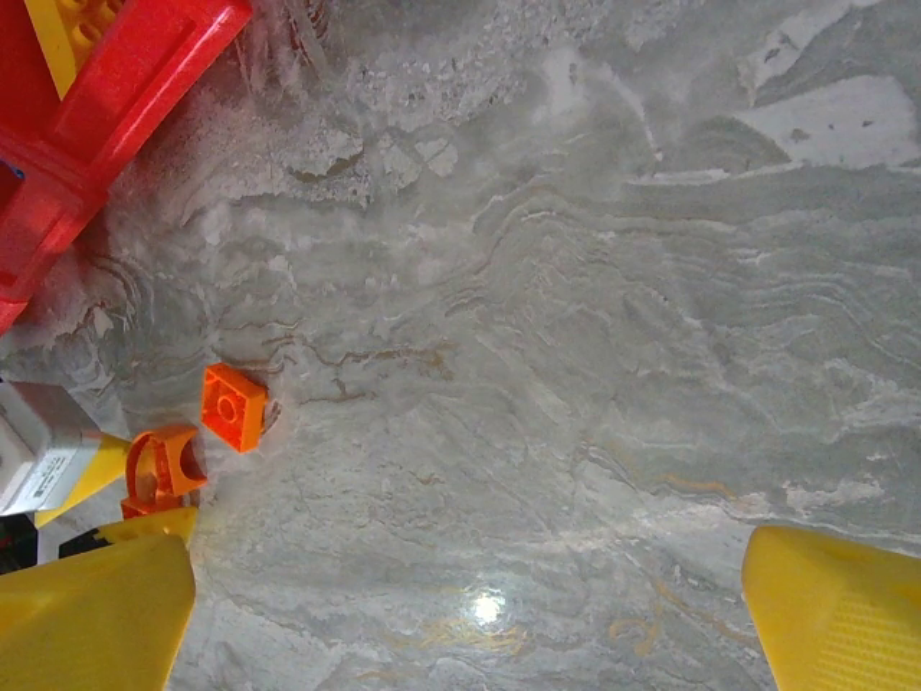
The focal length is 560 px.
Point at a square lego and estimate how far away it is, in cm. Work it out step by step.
Pixel: (232, 409)
Endpoints: (228, 445), (238, 371)
Apparent span = √((238 − 228)² + (445 − 371)²) = 75 px
True span ≈ 3.5 cm
Depth = focal length × true span / apparent span = 560 × 3.5 / 75 = 26.1 cm
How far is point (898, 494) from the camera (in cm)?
13.7
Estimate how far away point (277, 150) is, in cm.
22.4
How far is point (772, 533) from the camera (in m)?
0.087
